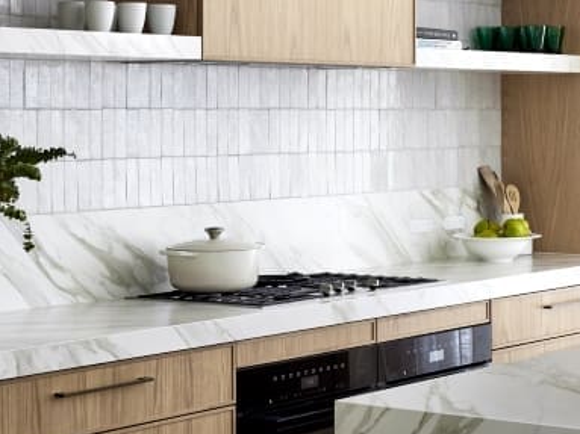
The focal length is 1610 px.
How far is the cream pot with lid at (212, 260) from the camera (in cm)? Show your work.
Edge pixels: (165, 260), (258, 260)
Actual size ≈ 25.3 cm
Apparent size = 258 - 165 = 93 px
Depth = focal length · actual size / apparent size = 1610 · 25.3 / 93 = 438.0 cm
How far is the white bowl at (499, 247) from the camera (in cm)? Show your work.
Edge pixels: (454, 239), (535, 241)
Actual size ≈ 27.7 cm
Apparent size = √((535 - 454)² + (241 - 239)²) = 81 px
Depth = focal length · actual size / apparent size = 1610 · 27.7 / 81 = 550.6 cm
